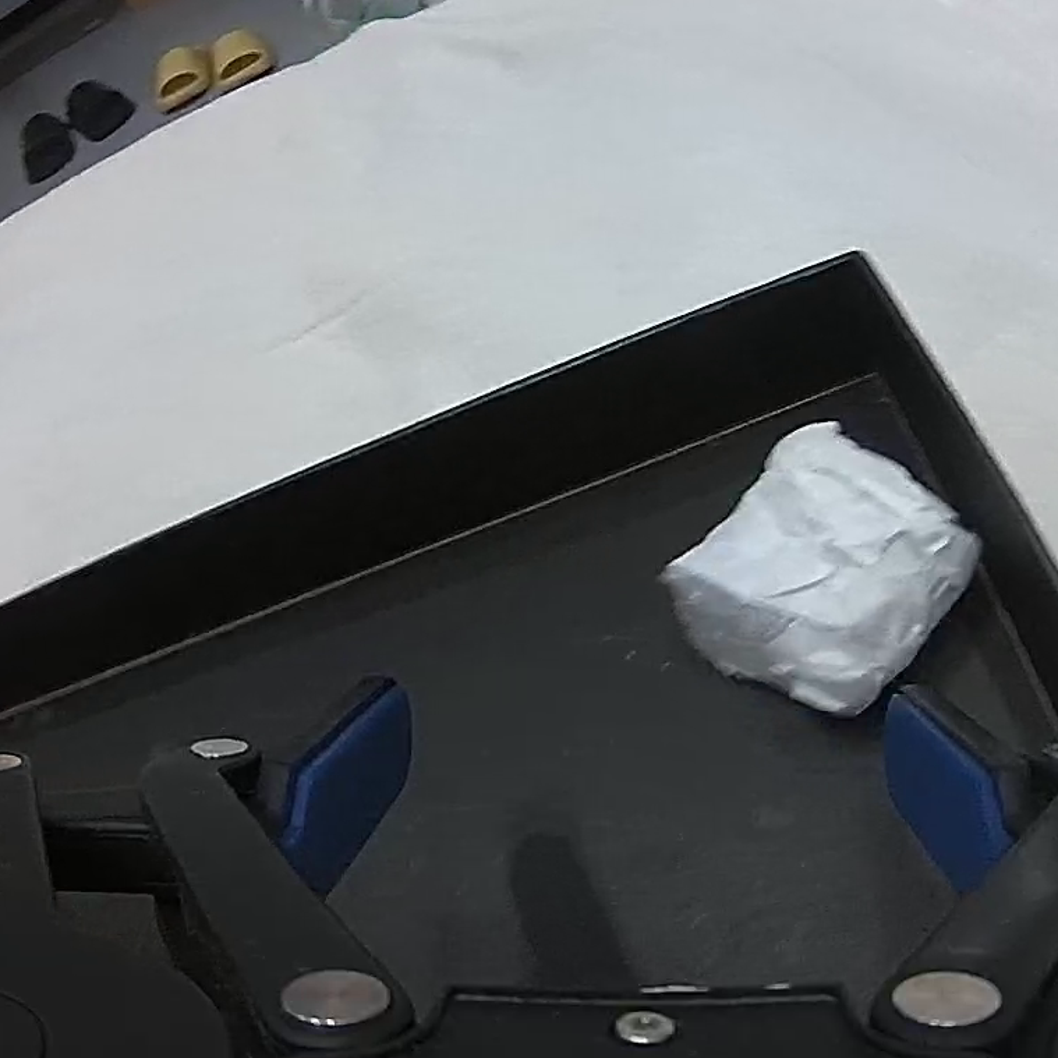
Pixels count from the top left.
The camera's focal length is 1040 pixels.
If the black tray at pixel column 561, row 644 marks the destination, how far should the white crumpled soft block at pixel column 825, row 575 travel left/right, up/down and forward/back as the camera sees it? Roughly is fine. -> Left: 5 cm, down: 2 cm and forward: 4 cm
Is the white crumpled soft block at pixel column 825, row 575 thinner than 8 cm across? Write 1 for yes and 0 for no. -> 1
